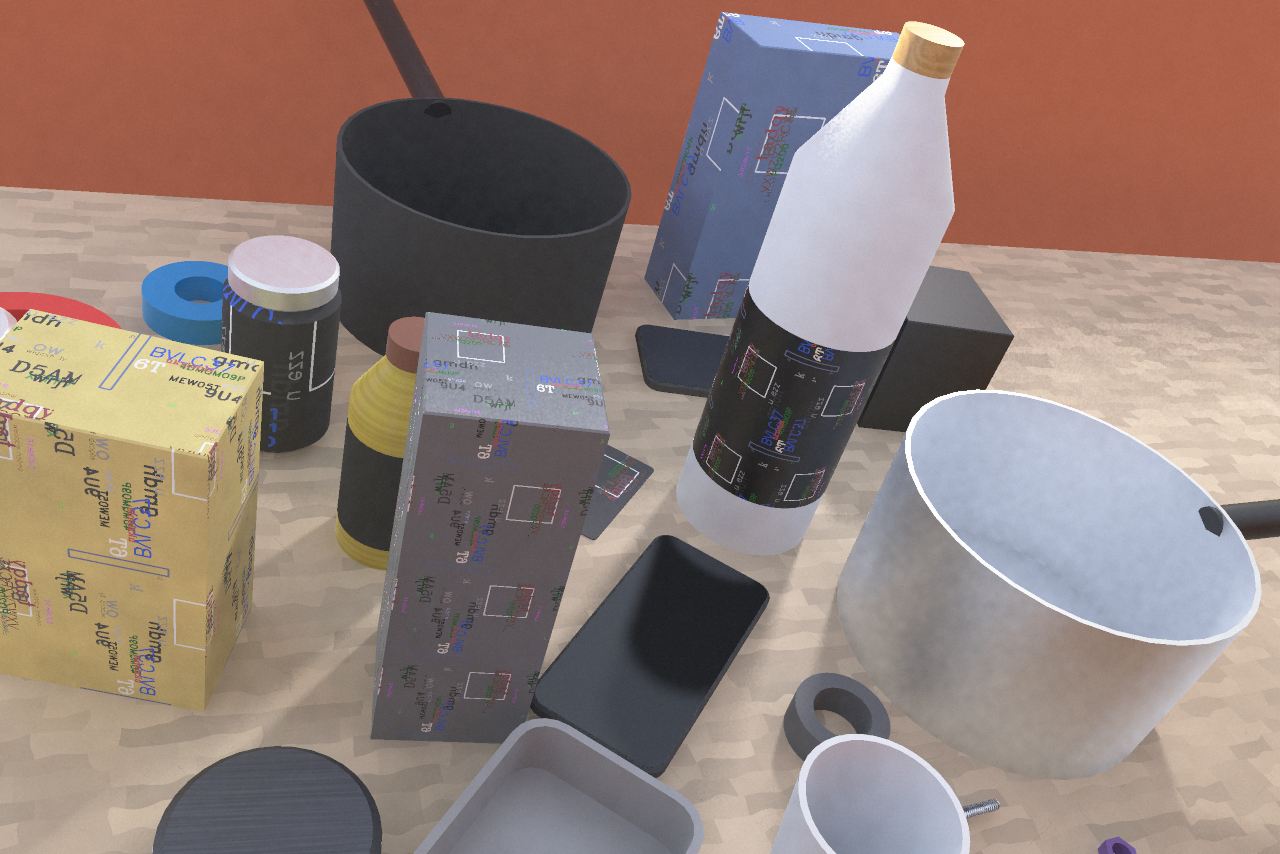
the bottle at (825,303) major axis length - 31.5 cm
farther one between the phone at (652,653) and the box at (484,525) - The phone
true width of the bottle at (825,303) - 8.4 cm
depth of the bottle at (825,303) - 57.0 cm
